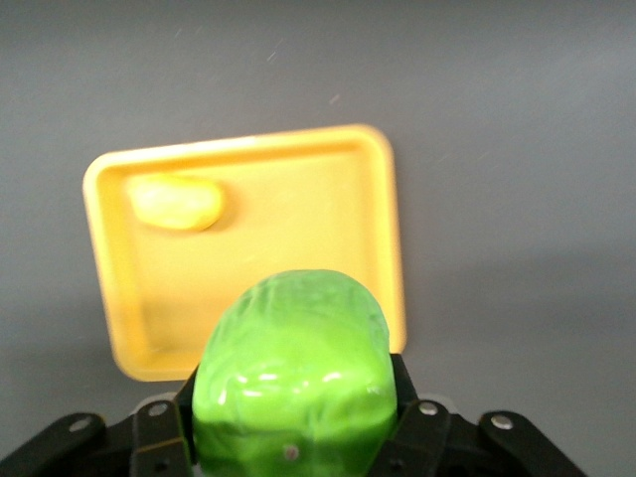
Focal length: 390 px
Q: How far does the apple at (293, 373) lie from the point of view of this shot (inches)? Write numbers in words.
A: four inches
Q: depth from camera for the point at (573, 146)
(in inches) Write numbers in words.
A: sixteen inches
Q: Can you tell how far the point at (411, 252) is from the camera (inches)? Write numbers in words.
A: seventeen inches
Q: Do you think the point at (122, 20) or the point at (54, 369) is closer to the camera?
A: the point at (122, 20)
Q: Need depth of the point at (258, 259) from the camera. (in inches) Write numbers in words.
A: seventeen inches
Q: Let me know the depth of the point at (168, 313). (in inches) Write numbers in words.
A: eighteen inches
Q: Estimate depth: the point at (543, 212). (in inches) Write numbers in words.
A: seventeen inches
